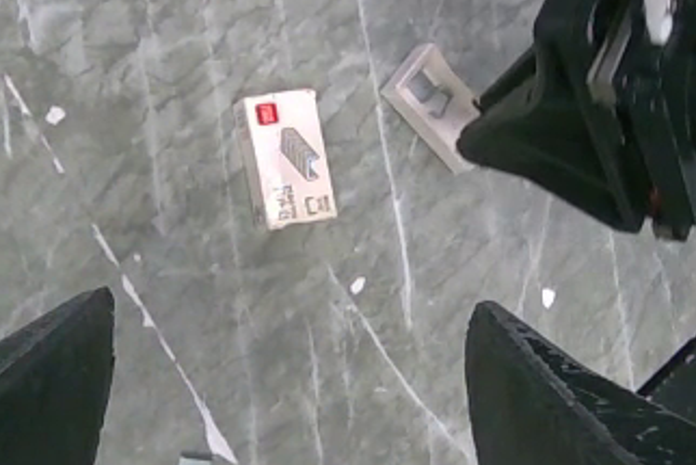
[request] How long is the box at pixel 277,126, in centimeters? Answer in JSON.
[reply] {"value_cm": 5}
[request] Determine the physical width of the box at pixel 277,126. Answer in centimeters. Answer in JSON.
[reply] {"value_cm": 3}
